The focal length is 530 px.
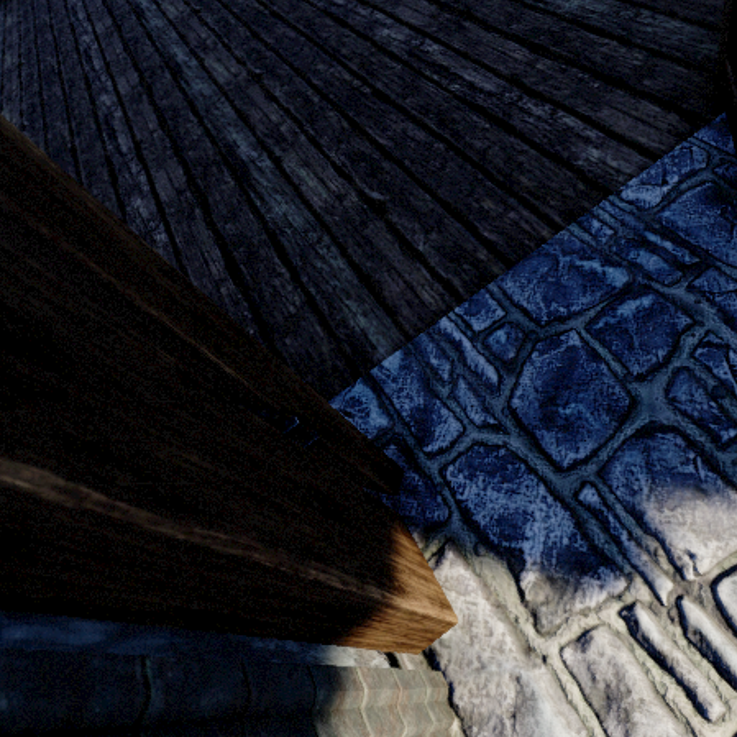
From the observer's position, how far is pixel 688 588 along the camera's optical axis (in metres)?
1.34

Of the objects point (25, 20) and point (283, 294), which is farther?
point (25, 20)

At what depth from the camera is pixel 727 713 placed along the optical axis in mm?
1215

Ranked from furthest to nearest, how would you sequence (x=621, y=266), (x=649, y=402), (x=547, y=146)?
(x=547, y=146), (x=621, y=266), (x=649, y=402)

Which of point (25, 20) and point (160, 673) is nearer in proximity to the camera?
point (160, 673)

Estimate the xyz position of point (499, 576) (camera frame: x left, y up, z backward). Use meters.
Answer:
(-0.38, -0.58, -1.54)

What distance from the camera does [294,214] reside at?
275 centimetres

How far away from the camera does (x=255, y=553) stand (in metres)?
0.75

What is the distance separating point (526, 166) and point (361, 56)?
5.67 ft

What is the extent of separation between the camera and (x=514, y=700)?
55.4 inches

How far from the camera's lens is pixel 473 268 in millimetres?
2097

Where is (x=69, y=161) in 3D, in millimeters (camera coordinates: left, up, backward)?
(2371, 1678, -4249)

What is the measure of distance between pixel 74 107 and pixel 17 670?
5.63m

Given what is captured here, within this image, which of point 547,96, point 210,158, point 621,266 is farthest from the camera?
point 210,158

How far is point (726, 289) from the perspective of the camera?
1617 millimetres

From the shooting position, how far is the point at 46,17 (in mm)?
7072

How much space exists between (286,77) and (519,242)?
2437mm

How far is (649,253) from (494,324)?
2.00 feet

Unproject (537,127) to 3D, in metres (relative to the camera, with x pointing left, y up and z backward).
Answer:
(-0.81, 1.15, -2.32)

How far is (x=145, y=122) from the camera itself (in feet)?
13.4

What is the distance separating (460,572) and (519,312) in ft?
2.97

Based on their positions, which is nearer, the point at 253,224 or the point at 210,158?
the point at 253,224

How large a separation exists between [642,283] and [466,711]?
1404mm
